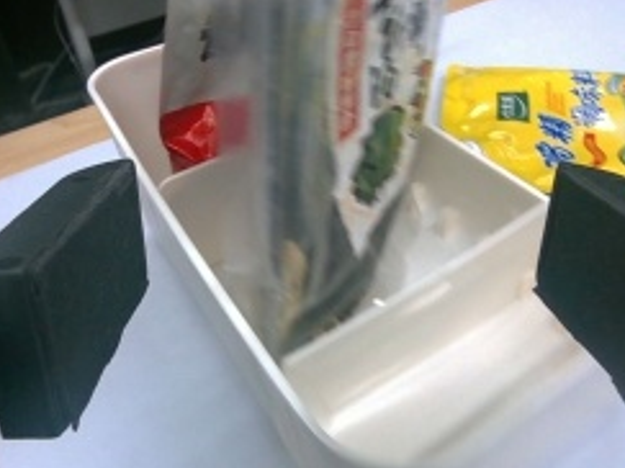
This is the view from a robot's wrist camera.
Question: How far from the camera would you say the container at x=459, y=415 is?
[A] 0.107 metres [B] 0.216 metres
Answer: [B] 0.216 metres

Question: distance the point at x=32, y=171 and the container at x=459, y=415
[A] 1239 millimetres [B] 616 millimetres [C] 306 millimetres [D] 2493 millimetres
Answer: [C] 306 millimetres

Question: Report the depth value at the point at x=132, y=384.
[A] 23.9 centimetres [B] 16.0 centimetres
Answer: [A] 23.9 centimetres

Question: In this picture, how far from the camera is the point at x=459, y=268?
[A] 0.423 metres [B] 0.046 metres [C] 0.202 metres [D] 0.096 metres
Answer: [C] 0.202 metres

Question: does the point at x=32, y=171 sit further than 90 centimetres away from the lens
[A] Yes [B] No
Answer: [B] No

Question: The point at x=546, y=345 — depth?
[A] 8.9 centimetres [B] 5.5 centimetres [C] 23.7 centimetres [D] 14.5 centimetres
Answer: [C] 23.7 centimetres

